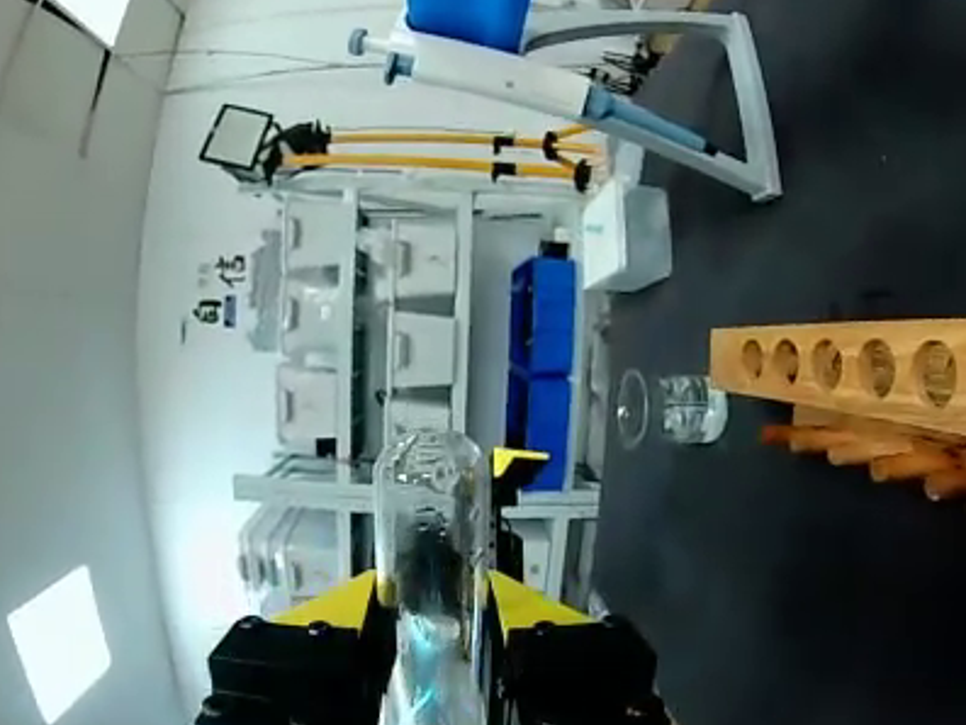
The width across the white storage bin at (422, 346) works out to 21.9 cm.
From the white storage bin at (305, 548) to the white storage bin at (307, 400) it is 59.7 cm.
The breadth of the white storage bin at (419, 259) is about 25.7 cm.
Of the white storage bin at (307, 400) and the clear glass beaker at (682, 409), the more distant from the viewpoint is the white storage bin.
